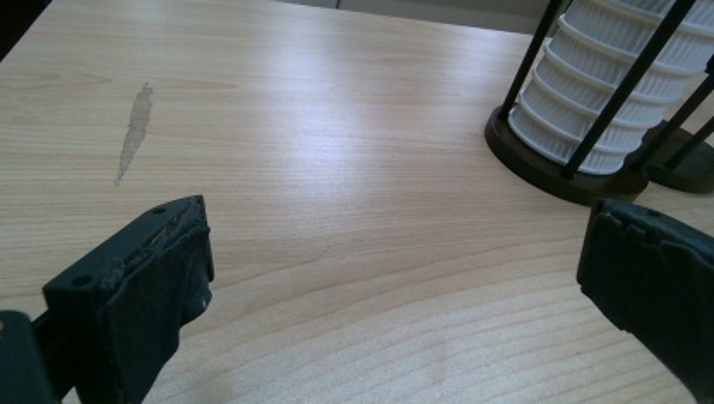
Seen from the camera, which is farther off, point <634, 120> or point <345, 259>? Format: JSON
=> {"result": "point <634, 120>"}
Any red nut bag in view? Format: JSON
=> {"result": false}
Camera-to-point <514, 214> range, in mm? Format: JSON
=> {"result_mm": 201}
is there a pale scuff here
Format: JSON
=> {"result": true}
